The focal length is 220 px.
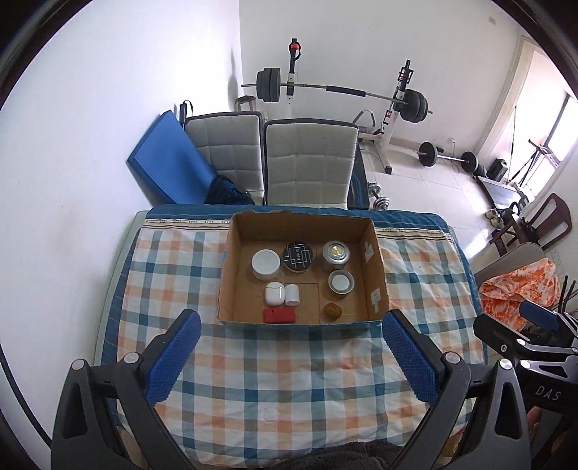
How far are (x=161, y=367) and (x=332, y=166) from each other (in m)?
0.969

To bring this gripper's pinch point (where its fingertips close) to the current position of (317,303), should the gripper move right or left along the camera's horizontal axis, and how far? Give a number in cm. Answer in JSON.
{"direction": "right", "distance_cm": 6.6}

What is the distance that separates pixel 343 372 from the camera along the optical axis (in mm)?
420

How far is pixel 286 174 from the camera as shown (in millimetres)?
947

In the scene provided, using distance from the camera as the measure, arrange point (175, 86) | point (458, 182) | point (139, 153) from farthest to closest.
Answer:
1. point (458, 182)
2. point (175, 86)
3. point (139, 153)

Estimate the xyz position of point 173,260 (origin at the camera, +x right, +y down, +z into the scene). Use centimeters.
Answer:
(-31.1, 3.9, 54.3)

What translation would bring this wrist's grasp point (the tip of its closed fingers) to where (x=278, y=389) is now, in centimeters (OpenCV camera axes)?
(-2.3, 26.8, 26.8)

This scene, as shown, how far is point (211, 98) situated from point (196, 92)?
0.798 feet

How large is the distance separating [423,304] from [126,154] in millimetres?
1016

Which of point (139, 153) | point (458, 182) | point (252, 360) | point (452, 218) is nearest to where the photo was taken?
point (252, 360)

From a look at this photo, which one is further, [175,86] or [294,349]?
[175,86]

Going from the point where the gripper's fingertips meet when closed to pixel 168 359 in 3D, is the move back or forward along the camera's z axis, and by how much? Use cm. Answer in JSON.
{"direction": "back", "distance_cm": 5.6}

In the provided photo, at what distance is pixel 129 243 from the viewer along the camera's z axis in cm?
58.6

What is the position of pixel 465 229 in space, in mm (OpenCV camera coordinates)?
(1659, -148, 1606)

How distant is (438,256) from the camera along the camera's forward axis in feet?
1.874

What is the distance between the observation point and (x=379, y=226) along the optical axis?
62.4 centimetres

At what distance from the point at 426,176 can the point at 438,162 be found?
51.1cm

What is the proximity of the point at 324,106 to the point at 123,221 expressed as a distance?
1.999 m

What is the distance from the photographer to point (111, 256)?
539 mm

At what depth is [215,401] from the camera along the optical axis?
37.2cm

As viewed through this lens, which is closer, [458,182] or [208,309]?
[208,309]

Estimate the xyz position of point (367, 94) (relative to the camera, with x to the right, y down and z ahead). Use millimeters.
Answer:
(653, -1263, 1465)

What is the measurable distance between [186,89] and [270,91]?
2.695 ft

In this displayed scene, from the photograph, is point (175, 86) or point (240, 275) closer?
point (240, 275)

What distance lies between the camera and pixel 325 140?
0.829 meters

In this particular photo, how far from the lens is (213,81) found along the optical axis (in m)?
1.100

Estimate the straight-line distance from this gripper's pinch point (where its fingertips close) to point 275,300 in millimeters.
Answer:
364
